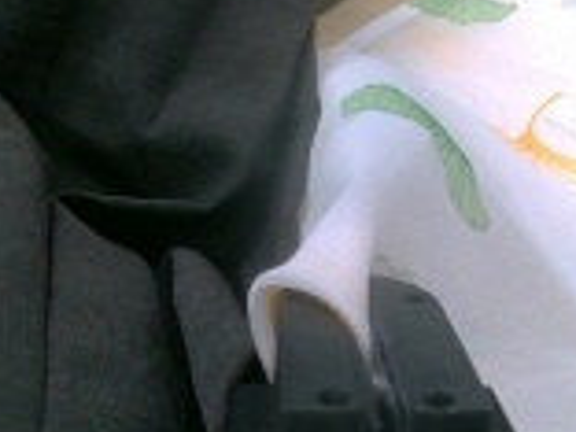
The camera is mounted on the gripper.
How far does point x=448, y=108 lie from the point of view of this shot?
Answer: About 33.0 centimeters
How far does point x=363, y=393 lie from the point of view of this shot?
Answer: About 8.2 centimeters
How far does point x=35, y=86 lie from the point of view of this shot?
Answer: About 20.6 centimeters
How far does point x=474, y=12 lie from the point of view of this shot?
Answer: About 38.1 centimeters
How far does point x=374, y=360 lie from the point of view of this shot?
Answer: About 9.2 centimeters
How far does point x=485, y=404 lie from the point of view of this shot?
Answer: About 7.8 centimeters
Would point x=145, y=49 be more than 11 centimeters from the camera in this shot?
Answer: Yep
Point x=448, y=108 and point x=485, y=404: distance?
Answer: About 26.3 centimeters
